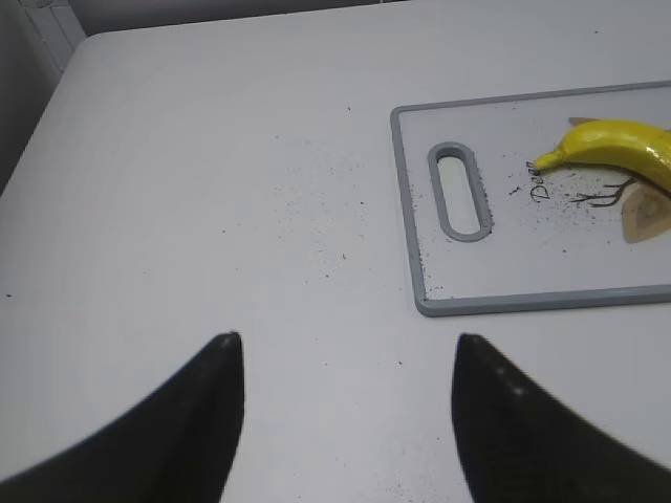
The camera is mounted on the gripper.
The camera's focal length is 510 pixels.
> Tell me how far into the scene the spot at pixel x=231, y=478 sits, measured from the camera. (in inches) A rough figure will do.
12 inches
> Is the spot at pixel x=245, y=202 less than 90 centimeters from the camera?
yes
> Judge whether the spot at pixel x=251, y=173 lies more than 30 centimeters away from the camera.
yes
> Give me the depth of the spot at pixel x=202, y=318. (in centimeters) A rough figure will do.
39 centimeters
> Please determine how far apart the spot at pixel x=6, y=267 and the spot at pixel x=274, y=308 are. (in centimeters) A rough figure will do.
24 centimeters
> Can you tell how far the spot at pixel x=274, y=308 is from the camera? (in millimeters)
387 millimeters
